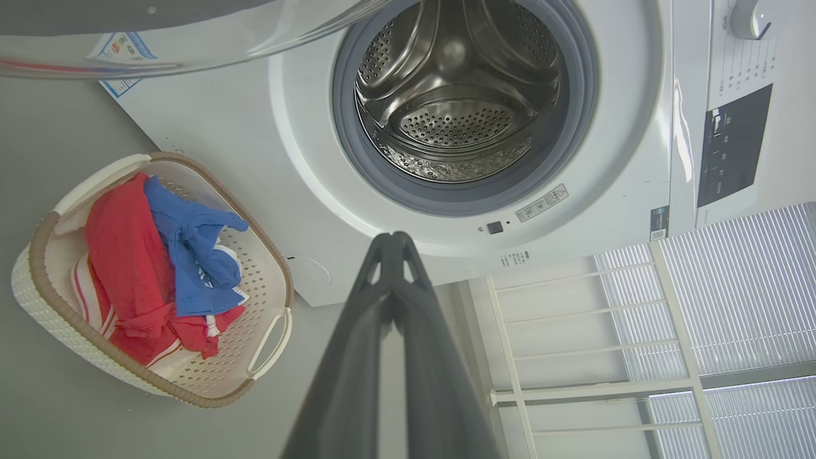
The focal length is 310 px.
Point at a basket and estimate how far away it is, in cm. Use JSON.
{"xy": [213, 381], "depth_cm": 41.3}
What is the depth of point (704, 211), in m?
0.459
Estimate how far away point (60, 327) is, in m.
0.302
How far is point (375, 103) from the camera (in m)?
0.815
